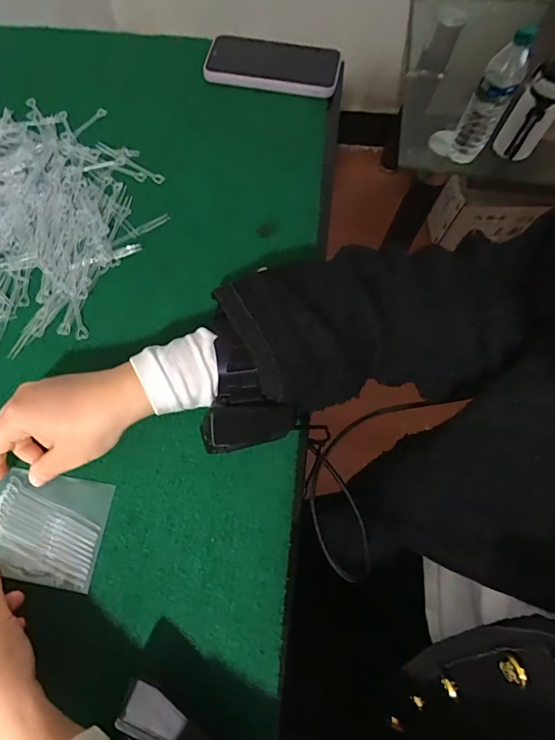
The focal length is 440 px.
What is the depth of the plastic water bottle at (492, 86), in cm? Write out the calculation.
Edges: (532, 25), (453, 162)
Physical span ~ 30.0 cm
Span in the image = sqrt((532 - 453)**2 + (162 - 25)**2) = 158 px
Distance = focal length * physical span / span in the image = 440 * 30.0 / 158 = 83.5 cm
